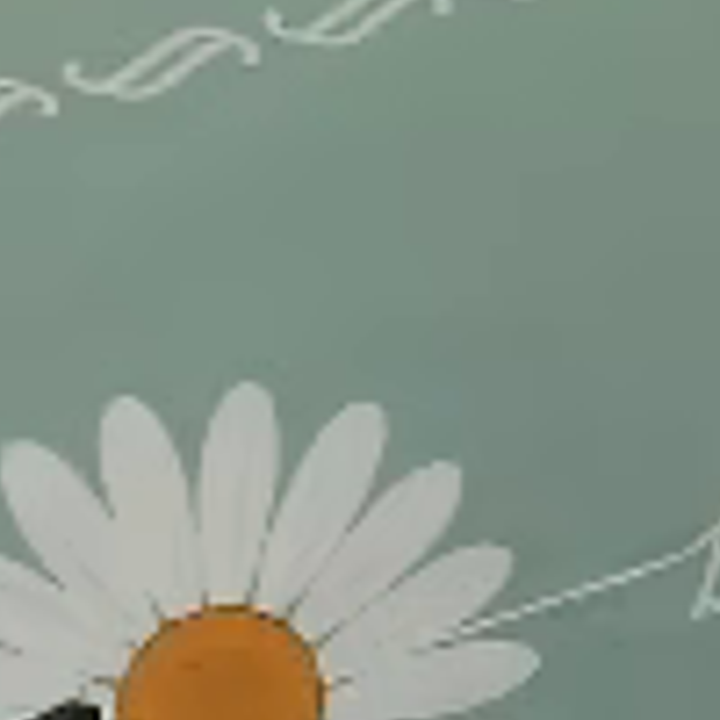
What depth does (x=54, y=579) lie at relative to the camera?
30.5cm

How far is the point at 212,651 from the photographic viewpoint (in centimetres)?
31.3

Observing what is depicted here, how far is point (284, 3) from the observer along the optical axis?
301mm

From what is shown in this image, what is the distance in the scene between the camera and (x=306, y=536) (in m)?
0.314

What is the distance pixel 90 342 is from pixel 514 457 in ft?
0.264

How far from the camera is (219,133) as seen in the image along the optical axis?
0.990ft

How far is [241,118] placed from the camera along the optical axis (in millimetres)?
302

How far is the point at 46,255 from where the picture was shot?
29.8 cm

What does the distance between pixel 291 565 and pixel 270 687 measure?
2.3 cm

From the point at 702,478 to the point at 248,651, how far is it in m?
0.093

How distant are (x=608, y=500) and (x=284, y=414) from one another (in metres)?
0.065

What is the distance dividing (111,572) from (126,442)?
0.023 meters

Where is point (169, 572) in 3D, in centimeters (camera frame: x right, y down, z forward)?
(-3.4, 3.8, 31.0)

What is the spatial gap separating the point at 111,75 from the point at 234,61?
21mm

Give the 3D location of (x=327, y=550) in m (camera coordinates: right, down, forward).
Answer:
(-0.006, 0.035, 0.316)

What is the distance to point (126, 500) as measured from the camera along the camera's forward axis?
1.005ft

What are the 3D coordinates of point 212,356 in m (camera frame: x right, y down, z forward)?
(-0.026, -0.001, 0.307)

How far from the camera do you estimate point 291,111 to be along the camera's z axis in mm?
304
